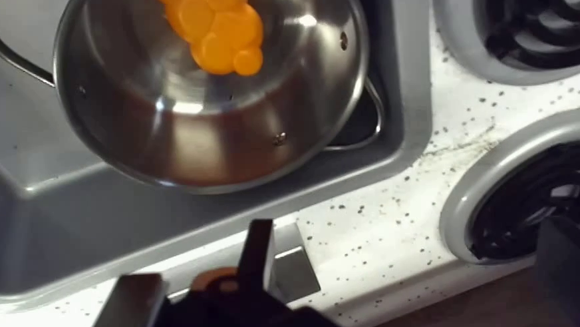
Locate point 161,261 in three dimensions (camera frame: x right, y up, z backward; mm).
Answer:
(-70, -54, -273)

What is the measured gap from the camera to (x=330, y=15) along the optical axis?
0.681 feet

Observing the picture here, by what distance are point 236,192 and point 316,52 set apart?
92 millimetres

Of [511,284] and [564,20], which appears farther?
[511,284]

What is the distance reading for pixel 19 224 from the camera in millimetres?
297

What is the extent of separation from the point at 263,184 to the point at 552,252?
6.15 inches

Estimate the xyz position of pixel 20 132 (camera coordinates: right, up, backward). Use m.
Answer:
(-0.149, 0.017, -0.284)

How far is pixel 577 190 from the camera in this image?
0.299 m

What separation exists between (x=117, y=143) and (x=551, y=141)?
0.232 meters

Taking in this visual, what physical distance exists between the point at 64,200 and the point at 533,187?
28.4 cm

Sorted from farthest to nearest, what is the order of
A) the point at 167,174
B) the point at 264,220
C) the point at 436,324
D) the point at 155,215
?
the point at 436,324
the point at 155,215
the point at 167,174
the point at 264,220

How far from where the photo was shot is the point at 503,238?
0.313 metres

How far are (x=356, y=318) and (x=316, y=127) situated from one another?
0.638 ft

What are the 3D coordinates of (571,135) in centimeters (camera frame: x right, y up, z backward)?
(16.1, 1.6, -27.0)

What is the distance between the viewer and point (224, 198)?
0.270 m

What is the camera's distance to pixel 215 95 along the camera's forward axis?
24.4cm

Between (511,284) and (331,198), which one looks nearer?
(331,198)

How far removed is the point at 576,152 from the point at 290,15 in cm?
18.6

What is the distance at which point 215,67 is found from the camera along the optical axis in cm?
20.7

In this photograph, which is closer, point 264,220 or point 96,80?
point 264,220

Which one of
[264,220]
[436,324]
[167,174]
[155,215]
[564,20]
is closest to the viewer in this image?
[264,220]

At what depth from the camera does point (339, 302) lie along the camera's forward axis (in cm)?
35.1

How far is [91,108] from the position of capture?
22.3 cm
